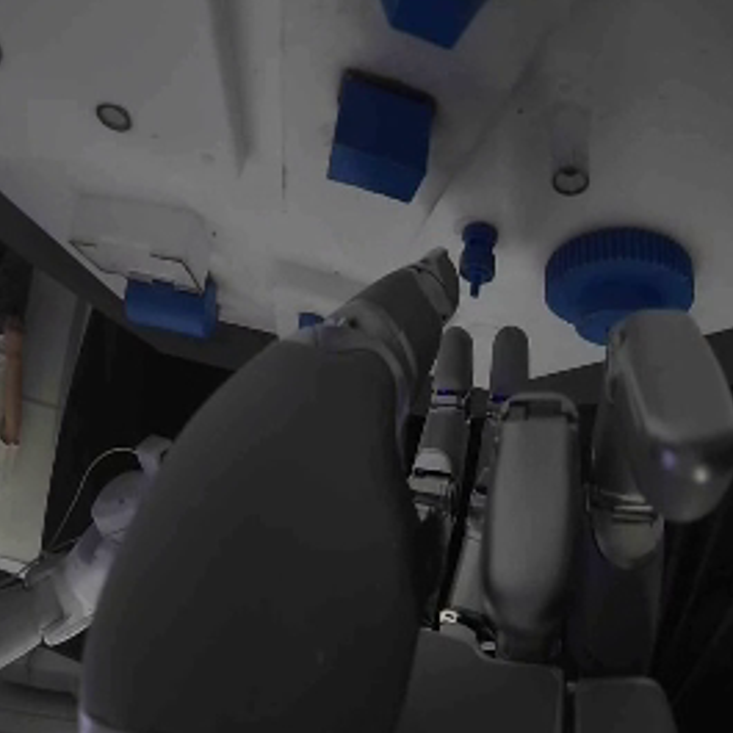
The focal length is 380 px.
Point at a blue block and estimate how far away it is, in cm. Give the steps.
Location: (380, 142)
Endpoints: (364, 190), (395, 86)
Apparent size = sqrt((395 - 364)^2 + (190 - 86)^2) = 109 px
Actual size ≈ 2.1 cm
Depth = focal length * actual size / apparent size = 380 * 2.1 / 109 = 7.3 cm
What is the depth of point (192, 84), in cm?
7.9
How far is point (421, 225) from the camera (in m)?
0.13
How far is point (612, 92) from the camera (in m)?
0.07
